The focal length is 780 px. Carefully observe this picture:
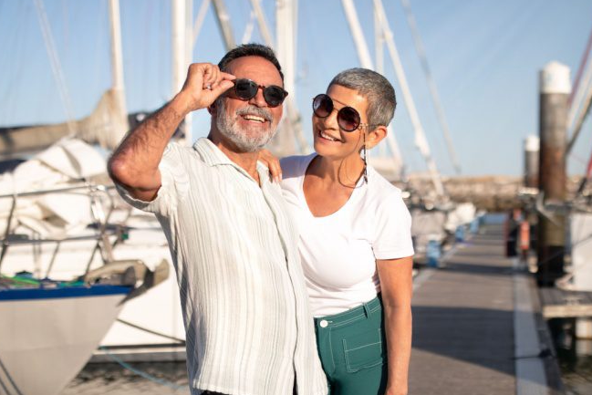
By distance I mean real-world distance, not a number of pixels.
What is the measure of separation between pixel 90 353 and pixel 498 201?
7049 cm

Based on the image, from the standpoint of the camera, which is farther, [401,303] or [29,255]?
[29,255]

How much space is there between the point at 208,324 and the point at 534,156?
116 feet

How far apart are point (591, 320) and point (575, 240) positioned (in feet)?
4.04

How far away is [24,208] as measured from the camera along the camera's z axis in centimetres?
876

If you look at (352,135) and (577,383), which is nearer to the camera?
(352,135)

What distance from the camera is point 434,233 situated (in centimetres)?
1937

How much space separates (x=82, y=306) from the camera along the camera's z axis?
6.82m

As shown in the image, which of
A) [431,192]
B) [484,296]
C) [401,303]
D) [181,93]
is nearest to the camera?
[181,93]

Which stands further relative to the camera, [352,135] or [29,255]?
[29,255]

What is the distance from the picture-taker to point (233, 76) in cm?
221

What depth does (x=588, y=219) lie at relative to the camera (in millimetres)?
11634

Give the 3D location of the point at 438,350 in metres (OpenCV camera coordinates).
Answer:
(1.55, 1.67, 8.40)

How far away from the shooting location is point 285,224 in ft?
7.42

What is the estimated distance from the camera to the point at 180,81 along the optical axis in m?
13.0

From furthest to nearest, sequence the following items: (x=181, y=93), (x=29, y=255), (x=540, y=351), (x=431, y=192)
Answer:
(x=431, y=192) → (x=29, y=255) → (x=540, y=351) → (x=181, y=93)

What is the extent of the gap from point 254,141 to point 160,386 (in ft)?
26.3

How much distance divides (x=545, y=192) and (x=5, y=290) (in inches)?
394

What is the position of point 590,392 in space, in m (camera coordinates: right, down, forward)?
(3.48, 2.30, 9.07)

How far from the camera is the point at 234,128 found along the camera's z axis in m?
2.23

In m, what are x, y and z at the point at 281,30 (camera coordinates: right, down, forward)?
(-0.34, -3.94, 18.64)

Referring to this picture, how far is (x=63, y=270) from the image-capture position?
9148 mm

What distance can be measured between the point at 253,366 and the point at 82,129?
12462 millimetres
